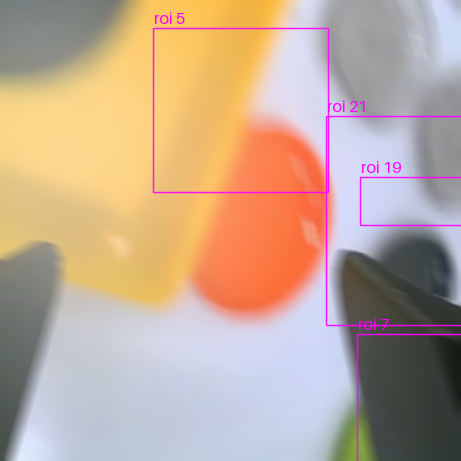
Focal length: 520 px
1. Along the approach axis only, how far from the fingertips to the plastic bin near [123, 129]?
roughly 16.4 centimeters
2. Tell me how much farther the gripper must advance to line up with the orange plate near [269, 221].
roughly 16.9 centimeters
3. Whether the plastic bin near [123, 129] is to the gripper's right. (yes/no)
no
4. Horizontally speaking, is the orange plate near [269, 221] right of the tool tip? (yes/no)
yes
